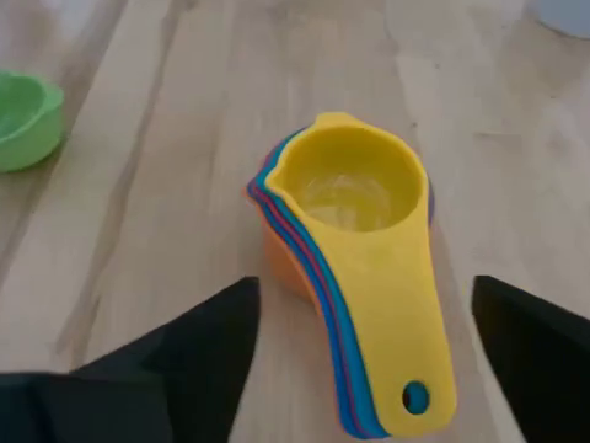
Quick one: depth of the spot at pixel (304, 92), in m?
0.301 meters
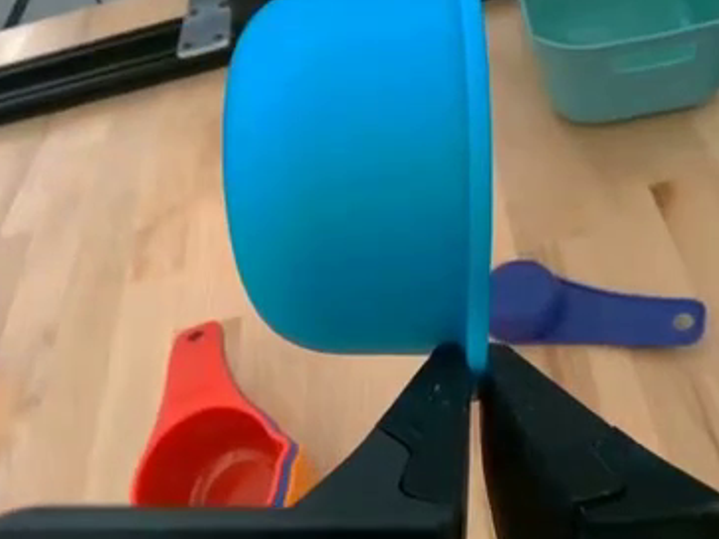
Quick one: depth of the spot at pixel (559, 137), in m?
0.446 meters
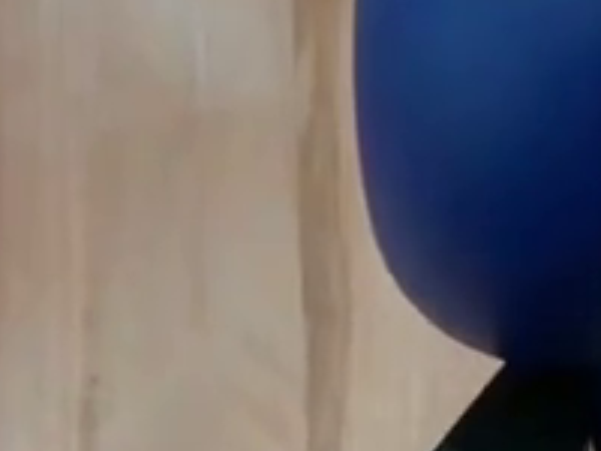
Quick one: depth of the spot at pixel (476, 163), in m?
0.079 meters
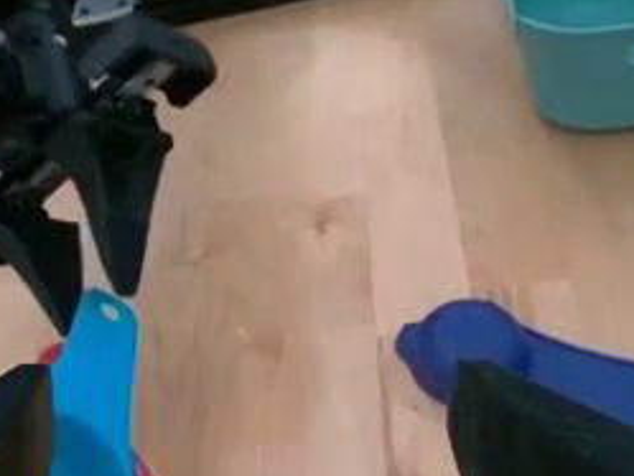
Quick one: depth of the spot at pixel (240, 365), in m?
0.417 meters
